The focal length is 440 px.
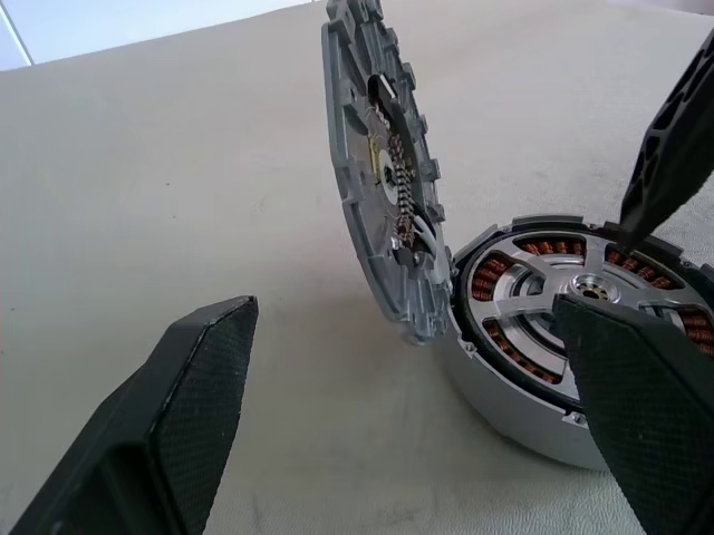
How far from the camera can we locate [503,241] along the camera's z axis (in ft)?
0.546

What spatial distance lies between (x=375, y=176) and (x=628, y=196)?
4.03 inches

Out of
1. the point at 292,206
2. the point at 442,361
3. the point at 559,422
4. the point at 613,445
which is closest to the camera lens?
the point at 613,445

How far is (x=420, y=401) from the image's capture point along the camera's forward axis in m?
0.148

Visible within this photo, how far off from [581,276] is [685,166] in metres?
0.044

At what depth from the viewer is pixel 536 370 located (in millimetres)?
123

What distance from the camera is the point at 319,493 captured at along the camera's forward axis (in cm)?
12.8

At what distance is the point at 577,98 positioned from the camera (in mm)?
332

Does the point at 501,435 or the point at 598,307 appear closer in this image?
the point at 598,307

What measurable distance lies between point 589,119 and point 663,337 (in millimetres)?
283

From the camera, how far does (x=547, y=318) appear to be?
0.138 metres

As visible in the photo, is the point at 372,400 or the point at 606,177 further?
the point at 606,177

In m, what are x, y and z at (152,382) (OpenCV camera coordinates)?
(-0.030, 0.016, 0.064)

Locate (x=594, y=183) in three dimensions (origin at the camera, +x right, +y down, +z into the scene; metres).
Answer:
(0.133, -0.050, 0.244)

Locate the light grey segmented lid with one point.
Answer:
(385, 168)

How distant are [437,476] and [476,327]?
0.047 meters

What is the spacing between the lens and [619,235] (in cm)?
15.4

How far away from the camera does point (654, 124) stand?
0.476ft
